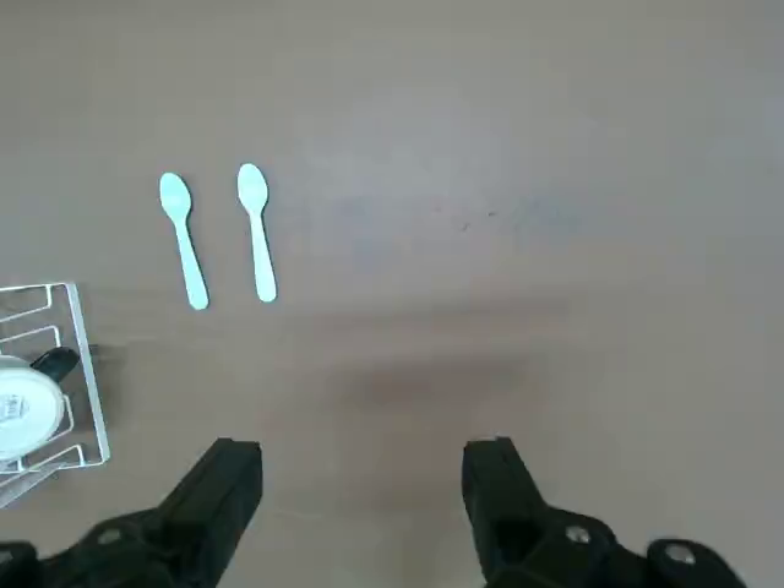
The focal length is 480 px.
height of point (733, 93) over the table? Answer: about 0 mm
